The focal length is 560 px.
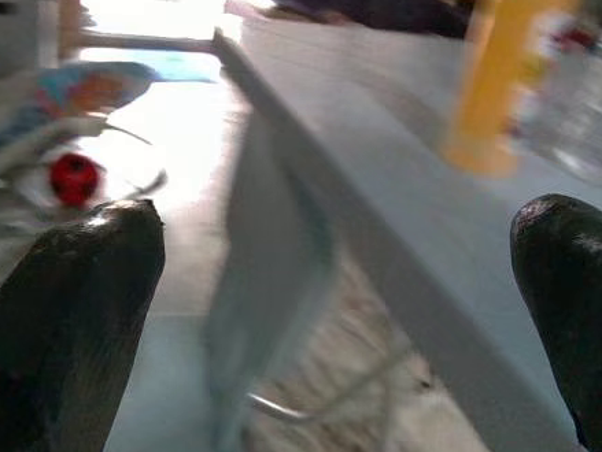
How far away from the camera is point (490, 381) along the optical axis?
0.762ft

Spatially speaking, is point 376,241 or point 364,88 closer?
point 376,241

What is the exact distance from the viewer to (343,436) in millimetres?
1042

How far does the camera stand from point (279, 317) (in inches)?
20.96

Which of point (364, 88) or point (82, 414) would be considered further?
point (364, 88)

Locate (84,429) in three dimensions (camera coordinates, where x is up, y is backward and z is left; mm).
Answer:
(-26, -72, 27)

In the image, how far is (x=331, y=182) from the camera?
15.00 inches

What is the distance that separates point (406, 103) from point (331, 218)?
206 millimetres

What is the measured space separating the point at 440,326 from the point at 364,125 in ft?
0.759

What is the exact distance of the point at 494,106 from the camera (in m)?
0.376

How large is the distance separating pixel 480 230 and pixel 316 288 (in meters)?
0.195

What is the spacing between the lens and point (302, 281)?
0.488 meters

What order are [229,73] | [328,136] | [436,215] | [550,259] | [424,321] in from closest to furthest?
[550,259]
[424,321]
[436,215]
[328,136]
[229,73]

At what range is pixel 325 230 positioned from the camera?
472mm

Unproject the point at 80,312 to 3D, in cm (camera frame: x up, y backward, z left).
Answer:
(-1.0, -6.6, 2.6)

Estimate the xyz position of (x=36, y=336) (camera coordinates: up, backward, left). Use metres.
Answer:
(-0.012, -0.061, 0.029)

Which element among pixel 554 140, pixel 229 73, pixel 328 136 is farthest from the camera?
pixel 229 73

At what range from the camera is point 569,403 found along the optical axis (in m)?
0.082

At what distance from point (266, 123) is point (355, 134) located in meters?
0.114

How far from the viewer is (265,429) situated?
101.3 centimetres

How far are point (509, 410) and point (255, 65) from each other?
0.437 metres

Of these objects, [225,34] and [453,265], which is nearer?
[453,265]

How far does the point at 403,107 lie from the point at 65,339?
492mm
